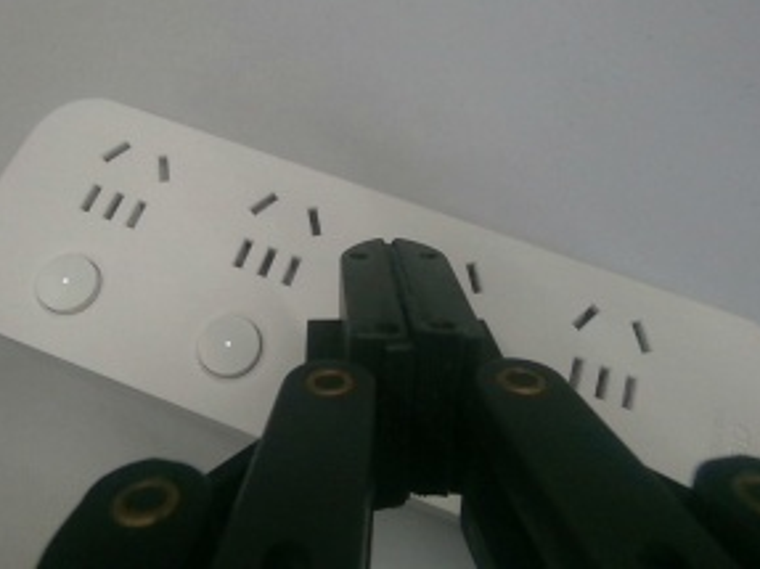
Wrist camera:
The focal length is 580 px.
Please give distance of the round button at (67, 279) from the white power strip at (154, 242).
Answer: Estimated: 2.2 cm.
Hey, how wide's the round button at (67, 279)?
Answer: About 1.4 cm across.
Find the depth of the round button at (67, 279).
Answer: About 13.7 cm from the camera.
